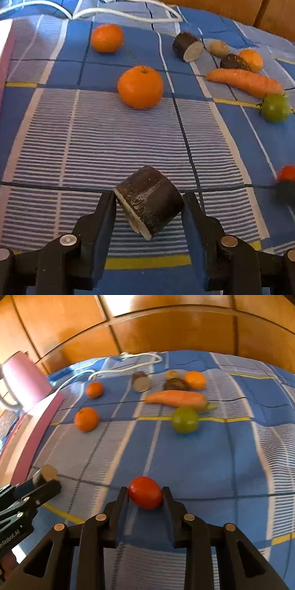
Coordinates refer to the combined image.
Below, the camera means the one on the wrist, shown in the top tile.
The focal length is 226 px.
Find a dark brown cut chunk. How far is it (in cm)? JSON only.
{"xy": [149, 200], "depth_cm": 10.0}
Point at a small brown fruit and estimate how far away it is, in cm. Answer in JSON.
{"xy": [218, 48], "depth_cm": 29.2}
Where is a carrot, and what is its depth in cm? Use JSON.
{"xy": [243, 80], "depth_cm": 24.4}
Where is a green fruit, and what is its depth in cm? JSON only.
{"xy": [275, 108], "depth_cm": 21.1}
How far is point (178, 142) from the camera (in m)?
0.178
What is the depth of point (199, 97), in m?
0.228
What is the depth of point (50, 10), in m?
0.324
